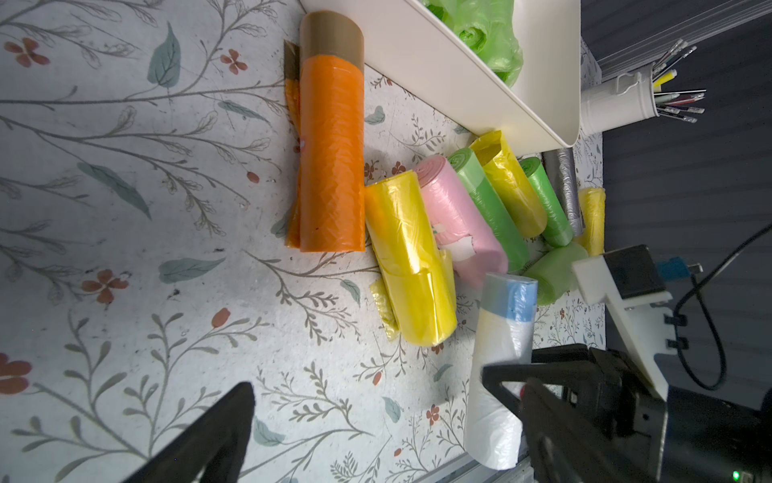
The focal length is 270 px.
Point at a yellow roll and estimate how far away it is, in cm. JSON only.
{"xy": [499, 163], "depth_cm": 28.0}
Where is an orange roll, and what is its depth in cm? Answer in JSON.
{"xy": [331, 203], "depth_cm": 16.9}
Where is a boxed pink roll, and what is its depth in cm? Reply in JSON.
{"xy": [462, 230], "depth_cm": 23.9}
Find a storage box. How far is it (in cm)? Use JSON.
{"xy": [414, 49], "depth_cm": 20.5}
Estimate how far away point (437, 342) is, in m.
0.211
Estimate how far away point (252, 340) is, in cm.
17.3
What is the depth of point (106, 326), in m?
0.133
